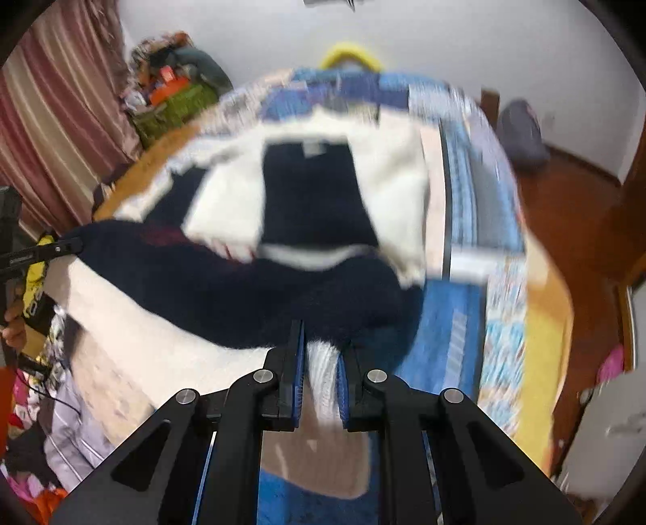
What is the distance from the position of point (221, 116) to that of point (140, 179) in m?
0.364

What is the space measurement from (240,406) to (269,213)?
0.197 metres

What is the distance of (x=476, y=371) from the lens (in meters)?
0.148

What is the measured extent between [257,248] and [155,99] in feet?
5.648

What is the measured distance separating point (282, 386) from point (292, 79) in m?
0.883

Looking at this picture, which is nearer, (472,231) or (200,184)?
(472,231)

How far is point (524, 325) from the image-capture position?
0.504ft

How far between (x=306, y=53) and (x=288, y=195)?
147.0 cm

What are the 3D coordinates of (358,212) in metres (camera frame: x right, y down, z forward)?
(0.038, -0.050, 0.217)

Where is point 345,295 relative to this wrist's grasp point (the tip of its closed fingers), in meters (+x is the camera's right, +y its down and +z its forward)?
(0.016, -0.022, 0.008)

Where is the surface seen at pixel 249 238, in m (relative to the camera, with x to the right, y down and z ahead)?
(-0.061, -0.028, 0.225)

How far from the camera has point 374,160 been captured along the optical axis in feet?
0.762

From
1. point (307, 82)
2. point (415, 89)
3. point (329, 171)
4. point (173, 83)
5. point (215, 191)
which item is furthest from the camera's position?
point (173, 83)

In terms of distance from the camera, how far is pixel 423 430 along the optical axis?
2.47 inches

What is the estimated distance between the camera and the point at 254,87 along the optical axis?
655 millimetres

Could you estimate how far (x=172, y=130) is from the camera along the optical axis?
1.322 m

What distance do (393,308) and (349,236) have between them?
0.092m

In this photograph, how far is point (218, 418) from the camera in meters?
0.063

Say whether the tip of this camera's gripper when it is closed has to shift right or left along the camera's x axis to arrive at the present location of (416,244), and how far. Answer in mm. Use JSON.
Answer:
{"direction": "right", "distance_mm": 84}

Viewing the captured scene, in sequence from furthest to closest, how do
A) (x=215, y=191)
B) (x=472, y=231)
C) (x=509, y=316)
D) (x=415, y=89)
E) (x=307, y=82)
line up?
(x=307, y=82)
(x=415, y=89)
(x=215, y=191)
(x=472, y=231)
(x=509, y=316)

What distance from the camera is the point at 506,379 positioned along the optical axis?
137mm

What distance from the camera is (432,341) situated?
0.167 m

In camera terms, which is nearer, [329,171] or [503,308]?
[503,308]

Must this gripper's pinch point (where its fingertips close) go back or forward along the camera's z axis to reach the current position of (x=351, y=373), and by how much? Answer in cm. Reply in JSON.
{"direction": "back", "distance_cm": 4.8}

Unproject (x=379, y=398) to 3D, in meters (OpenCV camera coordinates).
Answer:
(0.020, 0.041, 0.070)

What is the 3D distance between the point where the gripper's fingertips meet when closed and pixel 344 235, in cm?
10.8

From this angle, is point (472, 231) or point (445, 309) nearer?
point (445, 309)
